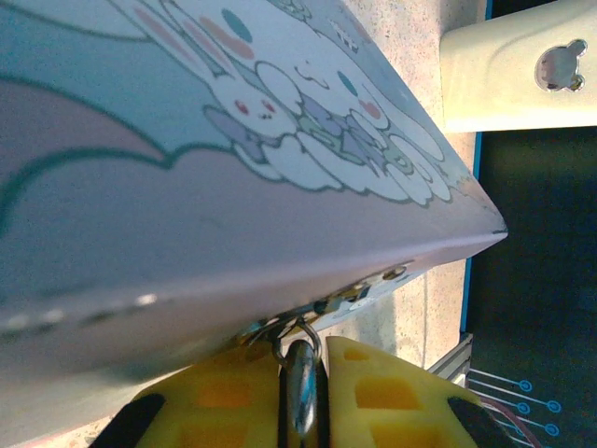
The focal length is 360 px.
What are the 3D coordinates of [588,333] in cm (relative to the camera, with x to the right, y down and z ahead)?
(42.9, 16.3, 53.2)

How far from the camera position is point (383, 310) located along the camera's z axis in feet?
1.172

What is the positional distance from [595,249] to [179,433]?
65.3 centimetres

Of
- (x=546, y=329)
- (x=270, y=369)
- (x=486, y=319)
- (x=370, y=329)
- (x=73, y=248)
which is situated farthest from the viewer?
(x=486, y=319)

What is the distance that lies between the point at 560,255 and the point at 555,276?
0.112ft

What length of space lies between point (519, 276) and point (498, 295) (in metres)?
0.045

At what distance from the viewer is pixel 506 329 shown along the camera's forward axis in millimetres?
597

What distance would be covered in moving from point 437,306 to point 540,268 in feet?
0.712

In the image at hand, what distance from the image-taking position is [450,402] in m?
0.060

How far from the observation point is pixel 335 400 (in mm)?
62

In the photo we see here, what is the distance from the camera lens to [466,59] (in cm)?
40.5

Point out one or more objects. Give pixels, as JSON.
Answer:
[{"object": "pastel cartoon-printed tin", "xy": [233, 187]}]

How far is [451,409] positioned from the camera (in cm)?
5.8

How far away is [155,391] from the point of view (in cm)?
6.4

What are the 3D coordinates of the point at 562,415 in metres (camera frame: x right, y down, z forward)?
(0.402, 0.293, 0.549)

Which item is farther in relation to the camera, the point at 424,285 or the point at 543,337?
the point at 543,337

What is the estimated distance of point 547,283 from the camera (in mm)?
563

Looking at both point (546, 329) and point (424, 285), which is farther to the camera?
point (546, 329)
